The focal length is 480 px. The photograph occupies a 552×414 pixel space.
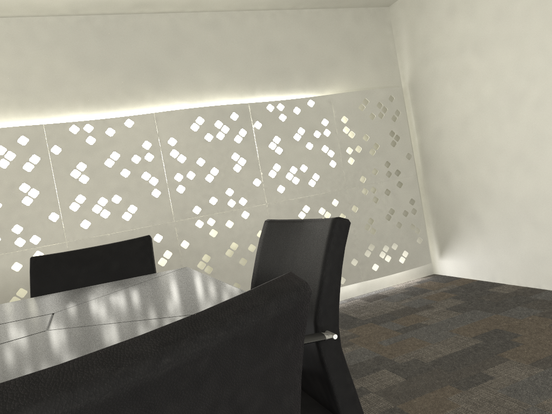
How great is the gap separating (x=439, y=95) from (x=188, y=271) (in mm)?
2532

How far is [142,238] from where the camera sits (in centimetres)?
168

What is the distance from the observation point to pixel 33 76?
8.69 feet

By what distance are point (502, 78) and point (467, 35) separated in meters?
0.38

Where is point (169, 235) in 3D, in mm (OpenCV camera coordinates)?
(-627, 167, 2817)

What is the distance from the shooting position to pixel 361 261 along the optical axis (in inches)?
130

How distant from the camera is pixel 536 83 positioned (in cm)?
255

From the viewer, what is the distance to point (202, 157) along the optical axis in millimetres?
2910

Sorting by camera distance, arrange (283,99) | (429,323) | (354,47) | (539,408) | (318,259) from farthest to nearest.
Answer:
(354,47)
(283,99)
(429,323)
(539,408)
(318,259)

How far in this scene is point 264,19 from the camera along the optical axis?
10.4ft

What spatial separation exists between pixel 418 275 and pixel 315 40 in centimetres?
185

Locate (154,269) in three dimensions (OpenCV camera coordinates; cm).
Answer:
(-42, 21, 164)

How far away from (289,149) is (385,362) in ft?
5.01

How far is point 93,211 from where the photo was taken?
8.74 ft

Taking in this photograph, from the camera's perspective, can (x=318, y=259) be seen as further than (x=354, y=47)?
No

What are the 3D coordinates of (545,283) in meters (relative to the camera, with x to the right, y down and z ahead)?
(1.54, 0.44, 2.73)

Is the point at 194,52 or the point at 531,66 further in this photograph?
the point at 194,52

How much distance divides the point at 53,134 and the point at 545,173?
2694 mm

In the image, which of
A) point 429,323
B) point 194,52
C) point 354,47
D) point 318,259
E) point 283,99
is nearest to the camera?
point 318,259

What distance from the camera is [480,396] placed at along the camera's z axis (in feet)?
5.47

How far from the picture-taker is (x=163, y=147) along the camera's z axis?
283cm

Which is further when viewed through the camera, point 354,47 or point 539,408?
point 354,47

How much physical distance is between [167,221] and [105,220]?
13.5 inches
